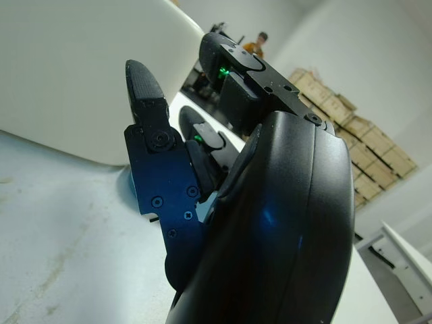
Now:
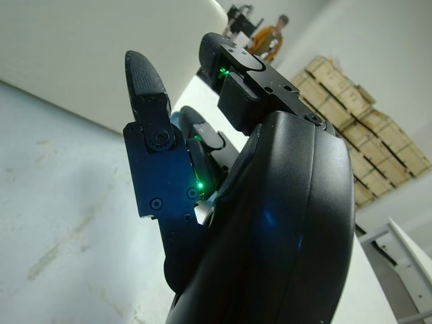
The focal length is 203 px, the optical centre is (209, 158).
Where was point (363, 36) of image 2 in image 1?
[339, 47]
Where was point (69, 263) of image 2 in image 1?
out of view
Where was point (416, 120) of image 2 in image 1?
[396, 123]
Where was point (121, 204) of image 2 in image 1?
[96, 246]
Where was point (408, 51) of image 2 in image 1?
[382, 59]
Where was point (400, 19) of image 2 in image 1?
[373, 30]
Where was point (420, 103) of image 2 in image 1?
[398, 107]
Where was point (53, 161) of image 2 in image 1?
[16, 202]
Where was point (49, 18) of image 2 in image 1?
[9, 46]
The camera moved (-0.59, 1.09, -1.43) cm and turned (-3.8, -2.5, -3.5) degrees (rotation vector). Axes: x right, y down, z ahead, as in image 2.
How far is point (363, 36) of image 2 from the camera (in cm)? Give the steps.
Same point in image 1: (339, 47)
Lens distortion: small
Corrected for the turn = (339, 47) rotated by (3.8, 2.5, 3.5) degrees = (365, 34)
Parallax in x = 365 - 363 = 2 px, too small to triangulate
Estimated depth: about 270.0 cm
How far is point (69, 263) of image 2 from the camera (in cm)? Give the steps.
Same point in image 1: out of view, so can't triangulate
Estimated depth: about 12.7 cm
